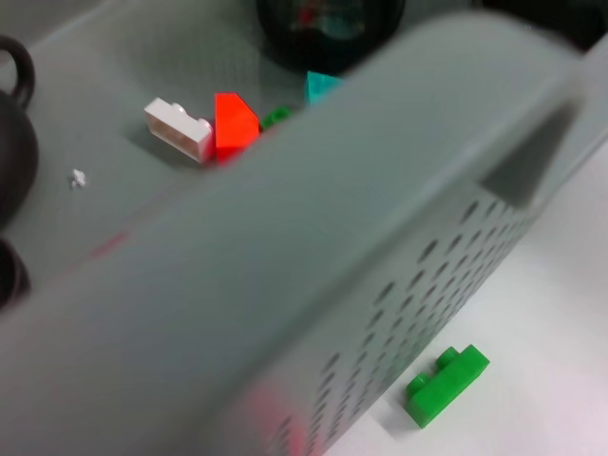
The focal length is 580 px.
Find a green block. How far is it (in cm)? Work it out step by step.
Position in the image: (447, 380)
Endpoints: (408, 413), (477, 349)
Span in pixels = sqrt((477 - 408)**2 + (413 - 349)**2) = 94 px
Physical span ~ 3.4 cm
Depth = focal length * physical span / span in pixels = 580 * 3.4 / 94 = 21.0 cm
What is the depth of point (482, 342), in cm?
22.9
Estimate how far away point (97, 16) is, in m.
0.312
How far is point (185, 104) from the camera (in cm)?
28.5
